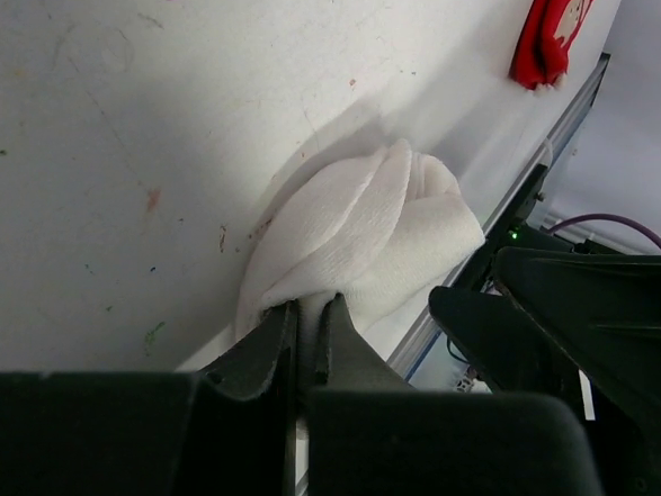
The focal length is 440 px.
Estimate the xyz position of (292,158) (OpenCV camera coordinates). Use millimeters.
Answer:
(-11, -26, 129)

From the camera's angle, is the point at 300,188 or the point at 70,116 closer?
the point at 70,116

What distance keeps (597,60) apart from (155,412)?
0.59 meters

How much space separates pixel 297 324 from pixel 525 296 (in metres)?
0.08

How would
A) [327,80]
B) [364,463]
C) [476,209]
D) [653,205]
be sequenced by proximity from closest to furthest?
[364,463], [327,80], [476,209], [653,205]

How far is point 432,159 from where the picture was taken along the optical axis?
16.2 cm

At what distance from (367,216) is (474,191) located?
0.654 ft

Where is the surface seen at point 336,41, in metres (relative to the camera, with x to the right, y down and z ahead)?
(0.002, -0.057, 0.121)

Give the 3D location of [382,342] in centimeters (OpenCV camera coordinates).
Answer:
(3.5, 6.3, 29.6)

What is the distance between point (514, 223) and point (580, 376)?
24.5 cm

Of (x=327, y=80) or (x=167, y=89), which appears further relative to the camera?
(x=327, y=80)

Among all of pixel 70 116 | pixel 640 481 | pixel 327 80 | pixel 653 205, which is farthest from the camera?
pixel 653 205

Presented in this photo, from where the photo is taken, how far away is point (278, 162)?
0.409 ft

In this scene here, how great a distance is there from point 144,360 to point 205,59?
0.255 feet

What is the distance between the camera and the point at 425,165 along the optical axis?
6.28 inches

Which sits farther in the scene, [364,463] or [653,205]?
[653,205]

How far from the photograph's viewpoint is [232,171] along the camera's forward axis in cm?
11.2

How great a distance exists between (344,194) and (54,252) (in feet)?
0.25

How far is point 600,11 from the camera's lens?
376 millimetres

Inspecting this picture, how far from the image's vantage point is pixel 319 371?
0.08m

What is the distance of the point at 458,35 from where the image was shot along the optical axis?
0.588ft

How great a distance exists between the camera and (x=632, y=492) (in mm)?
171

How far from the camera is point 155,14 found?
78mm
